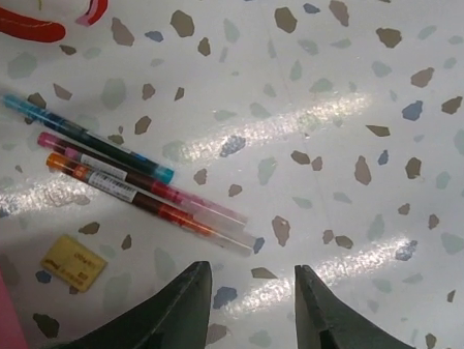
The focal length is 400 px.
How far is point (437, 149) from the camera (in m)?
0.299
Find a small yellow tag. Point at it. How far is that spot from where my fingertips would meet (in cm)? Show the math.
Where the fingertips would meet: at (251, 273), depth: about 14.8 cm
Small yellow tag: at (74, 261), depth: about 24.8 cm
Forward = object depth - fingertip depth = 24.8 - 14.8 = 10.0 cm
Right of the fingertips: about -11.5 cm
Down from the fingertips: about 1.0 cm
Distance = sqrt(forward^2 + right^2 + down^2) = sqrt(10.0^2 + (-11.5)^2 + 1.0^2) = 15.3 cm
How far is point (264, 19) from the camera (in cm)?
28.0
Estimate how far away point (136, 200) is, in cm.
25.9
